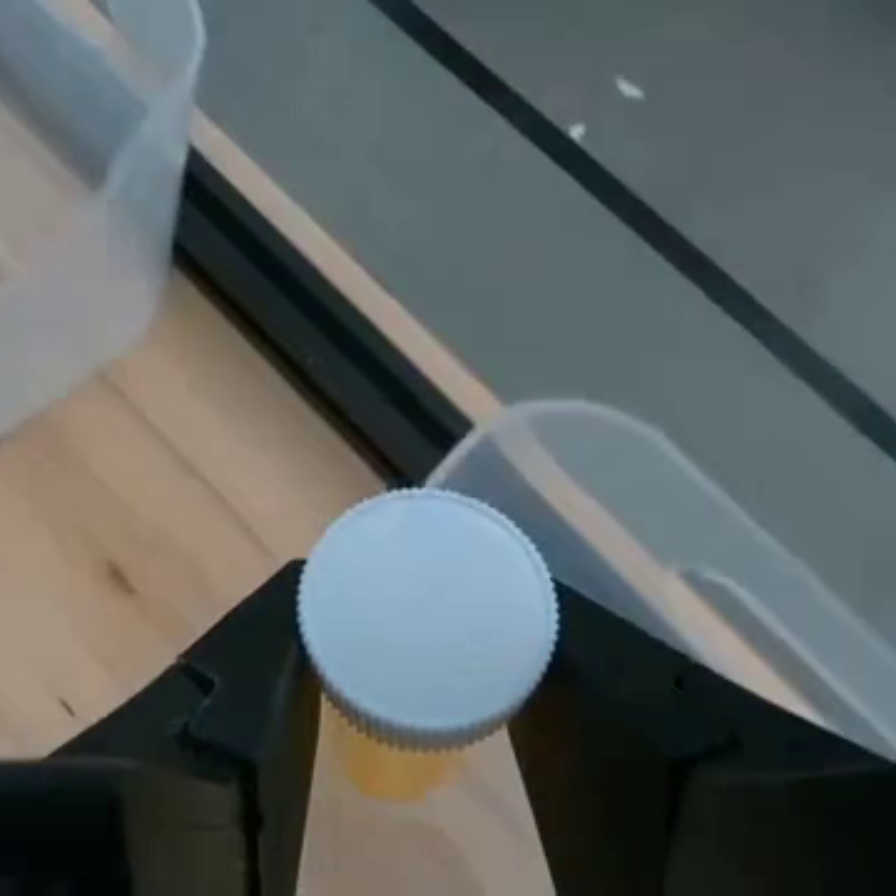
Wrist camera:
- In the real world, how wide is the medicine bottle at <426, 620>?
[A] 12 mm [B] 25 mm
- B
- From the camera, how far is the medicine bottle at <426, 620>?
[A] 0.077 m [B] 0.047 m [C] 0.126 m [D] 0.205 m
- A
